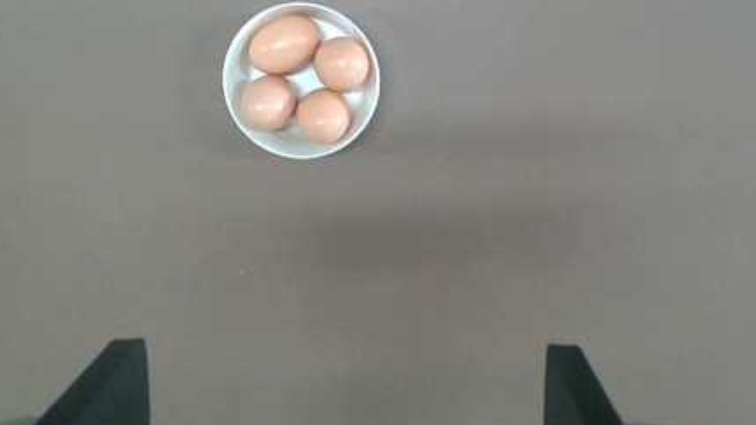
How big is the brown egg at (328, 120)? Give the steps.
Actual span ~ 4.2 cm
Opposite edges: (304, 97), (343, 135)
Span in pixels = sqrt((343 - 304)**2 + (135 - 97)**2) = 54 px
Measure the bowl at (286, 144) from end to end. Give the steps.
Actual span ~ 12.0 cm
Opposite edges: (301, 2), (301, 158)
Span in pixels = 158 - 2 = 156 px
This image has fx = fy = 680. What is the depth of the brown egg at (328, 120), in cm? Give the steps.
Distance = focal length * actual span / span in pixels = 680 * 4.2 / 54 = 52.9 cm
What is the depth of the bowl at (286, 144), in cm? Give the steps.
Distance = focal length * actual span / span in pixels = 680 * 12.0 / 156 = 52.3 cm
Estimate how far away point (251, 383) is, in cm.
60.3
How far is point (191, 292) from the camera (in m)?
0.59
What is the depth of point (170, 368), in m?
0.60
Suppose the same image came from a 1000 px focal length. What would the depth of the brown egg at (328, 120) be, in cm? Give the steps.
Distance = focal length * actual span / span in pixels = 1000 * 4.2 / 54 = 77.8 cm
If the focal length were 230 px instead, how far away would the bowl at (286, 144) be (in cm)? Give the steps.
Distance = focal length * actual span / span in pixels = 230 * 12.0 / 156 = 17.7 cm
